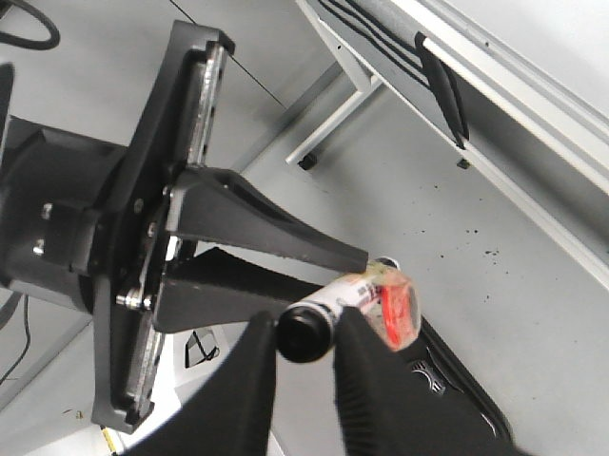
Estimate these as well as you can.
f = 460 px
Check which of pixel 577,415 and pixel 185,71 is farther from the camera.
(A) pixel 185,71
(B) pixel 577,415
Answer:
B
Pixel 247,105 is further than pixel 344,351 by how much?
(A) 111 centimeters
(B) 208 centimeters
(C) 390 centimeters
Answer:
A
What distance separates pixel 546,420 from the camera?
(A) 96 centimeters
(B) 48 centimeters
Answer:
A
